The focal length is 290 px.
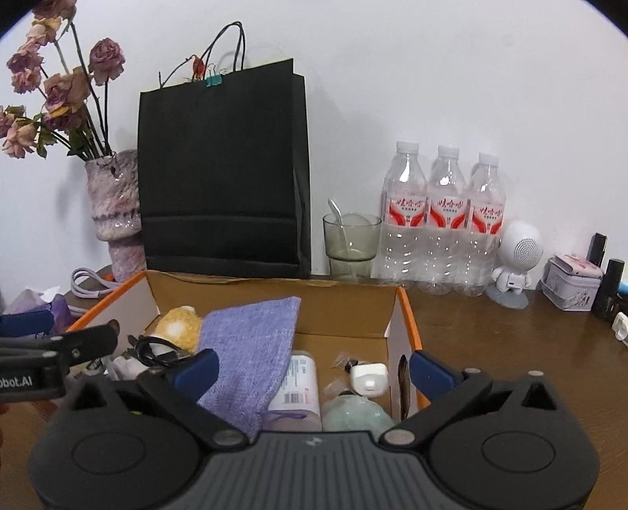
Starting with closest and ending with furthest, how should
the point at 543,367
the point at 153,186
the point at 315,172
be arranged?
the point at 543,367, the point at 153,186, the point at 315,172

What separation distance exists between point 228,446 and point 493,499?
5.2cm

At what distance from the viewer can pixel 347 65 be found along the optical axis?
1.145 ft

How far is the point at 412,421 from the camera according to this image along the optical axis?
62mm

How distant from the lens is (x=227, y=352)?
0.22m

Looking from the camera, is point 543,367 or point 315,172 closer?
point 543,367

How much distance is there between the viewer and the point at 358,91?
0.37 m

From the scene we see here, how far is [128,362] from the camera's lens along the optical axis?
221mm

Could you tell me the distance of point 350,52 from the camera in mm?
338

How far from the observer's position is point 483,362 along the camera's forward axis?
28.9 centimetres

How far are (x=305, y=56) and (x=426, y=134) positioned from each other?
0.731 ft

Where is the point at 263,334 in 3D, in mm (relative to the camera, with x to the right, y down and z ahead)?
(-40, 41, 226)

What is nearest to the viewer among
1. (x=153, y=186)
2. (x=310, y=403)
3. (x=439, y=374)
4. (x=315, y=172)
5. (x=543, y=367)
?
(x=439, y=374)

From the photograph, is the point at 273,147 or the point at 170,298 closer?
the point at 273,147

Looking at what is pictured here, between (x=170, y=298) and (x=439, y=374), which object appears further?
(x=170, y=298)

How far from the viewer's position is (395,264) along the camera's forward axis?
428mm

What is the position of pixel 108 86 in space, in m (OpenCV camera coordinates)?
(-0.439, -0.417, 0.394)

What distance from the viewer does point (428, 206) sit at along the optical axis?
0.38 metres

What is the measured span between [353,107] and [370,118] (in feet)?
0.10

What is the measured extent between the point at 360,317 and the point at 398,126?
29.0 centimetres

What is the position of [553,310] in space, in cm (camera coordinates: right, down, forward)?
(40.9, 4.8, 37.5)

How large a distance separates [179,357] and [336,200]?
33.3cm

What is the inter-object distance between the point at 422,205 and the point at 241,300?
0.27 meters
